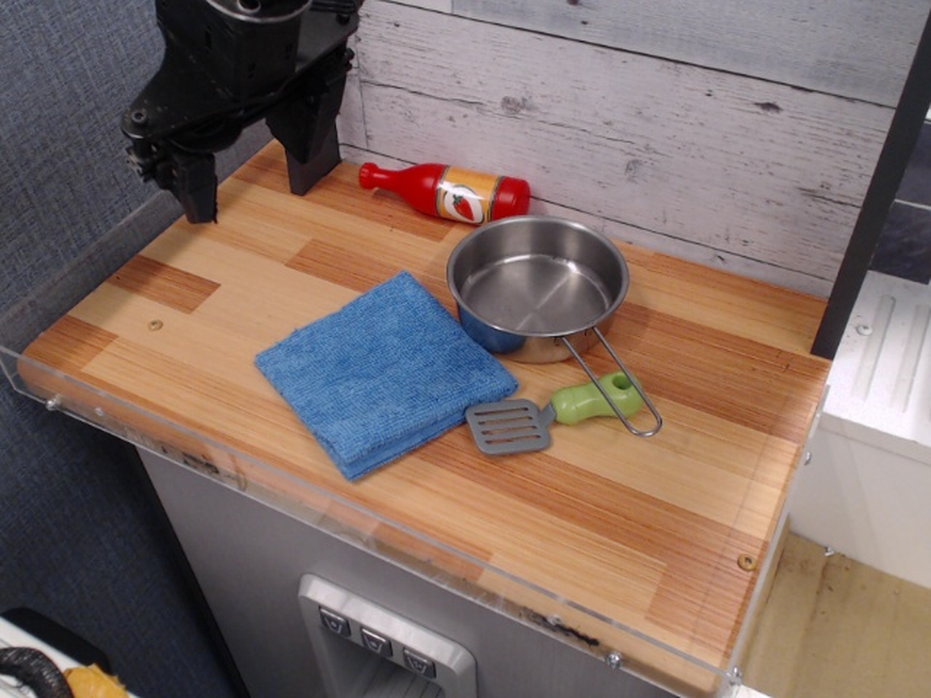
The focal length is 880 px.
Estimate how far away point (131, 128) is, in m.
0.301
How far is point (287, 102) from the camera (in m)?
0.353
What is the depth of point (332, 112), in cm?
36.6
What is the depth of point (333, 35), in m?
0.338
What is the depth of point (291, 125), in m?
0.386
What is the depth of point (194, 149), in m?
0.321
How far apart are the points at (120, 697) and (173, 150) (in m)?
0.183
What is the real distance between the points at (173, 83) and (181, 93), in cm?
0.5
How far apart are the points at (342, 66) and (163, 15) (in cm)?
7.0
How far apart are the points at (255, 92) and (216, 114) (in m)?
0.016
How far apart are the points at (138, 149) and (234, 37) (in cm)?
5.8
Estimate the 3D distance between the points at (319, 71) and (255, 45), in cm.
5.9
